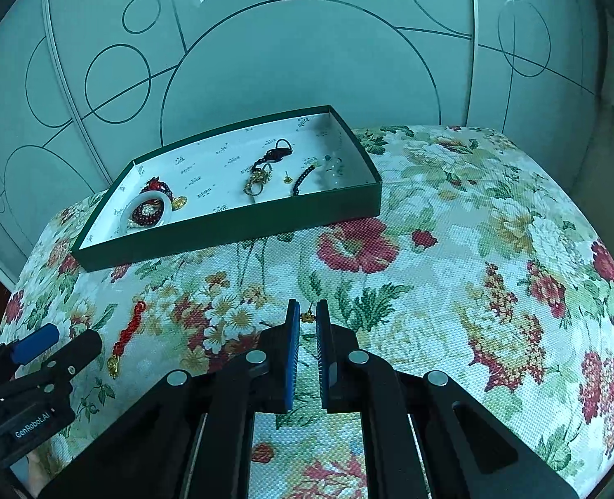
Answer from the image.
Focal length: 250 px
Q1. depth of the surface at <227, 244>
A1. 215 mm or so.

Q2. Find which of the surface at <121, 377> and the surface at <177, 105> lies farther from the camera.
A2. It's the surface at <177, 105>.

Q3. Quick one: depth of the surface at <159, 119>?
A3. 336 mm or so.

Q4. Please report the distance between the lens and the surface at <271, 220>.
A4. It's roughly 200 mm from the lens.

